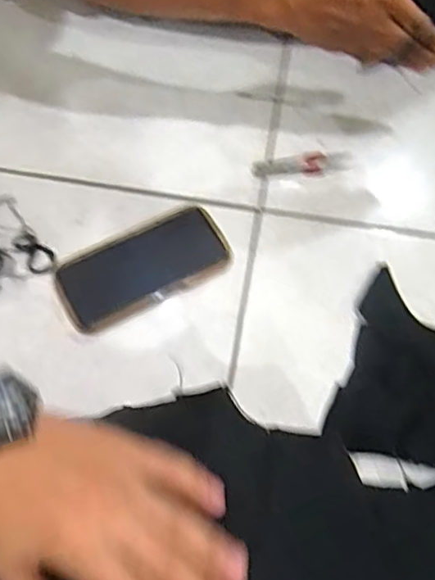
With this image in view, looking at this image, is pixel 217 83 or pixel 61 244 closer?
pixel 61 244

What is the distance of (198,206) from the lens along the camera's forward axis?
0.624 m

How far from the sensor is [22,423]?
1.094 ft

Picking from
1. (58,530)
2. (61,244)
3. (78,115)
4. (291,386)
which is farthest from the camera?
(78,115)

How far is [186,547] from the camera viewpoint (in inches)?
12.69

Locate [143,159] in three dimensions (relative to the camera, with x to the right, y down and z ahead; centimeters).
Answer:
(-8.1, -14.3, 65.5)

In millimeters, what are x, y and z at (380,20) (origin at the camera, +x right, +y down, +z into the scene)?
(140, -230, 516)

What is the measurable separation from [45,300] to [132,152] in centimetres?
19.4

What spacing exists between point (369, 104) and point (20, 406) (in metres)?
0.542

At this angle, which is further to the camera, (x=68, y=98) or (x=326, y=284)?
(x=68, y=98)

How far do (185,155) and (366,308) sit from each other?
0.840 feet

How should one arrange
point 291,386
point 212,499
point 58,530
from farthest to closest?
point 291,386 > point 212,499 > point 58,530

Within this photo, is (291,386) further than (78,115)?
No

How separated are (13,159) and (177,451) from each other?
433 mm

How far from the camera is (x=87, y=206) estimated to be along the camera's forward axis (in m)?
0.631

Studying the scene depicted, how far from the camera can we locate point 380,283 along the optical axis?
58.6 centimetres

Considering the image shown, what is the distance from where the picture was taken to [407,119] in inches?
27.18

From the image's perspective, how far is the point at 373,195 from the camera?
0.647 meters

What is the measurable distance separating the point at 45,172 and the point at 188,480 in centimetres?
42.4

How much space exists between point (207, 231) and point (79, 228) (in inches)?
5.24

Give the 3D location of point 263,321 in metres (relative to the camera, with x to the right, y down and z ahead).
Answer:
(0.045, 0.031, 0.578)

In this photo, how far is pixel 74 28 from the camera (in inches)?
28.94

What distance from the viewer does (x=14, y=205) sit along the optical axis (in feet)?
2.031
